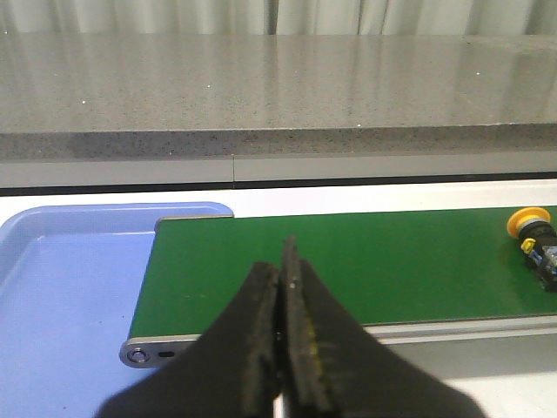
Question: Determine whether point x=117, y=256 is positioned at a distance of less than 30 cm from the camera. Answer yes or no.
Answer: no

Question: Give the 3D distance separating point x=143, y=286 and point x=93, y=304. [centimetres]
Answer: 10.2 cm

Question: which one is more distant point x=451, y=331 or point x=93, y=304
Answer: point x=93, y=304

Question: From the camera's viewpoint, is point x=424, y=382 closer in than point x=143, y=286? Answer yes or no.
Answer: yes

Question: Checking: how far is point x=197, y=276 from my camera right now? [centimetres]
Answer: 36.9 cm

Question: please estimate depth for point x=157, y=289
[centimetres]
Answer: 35.4 cm

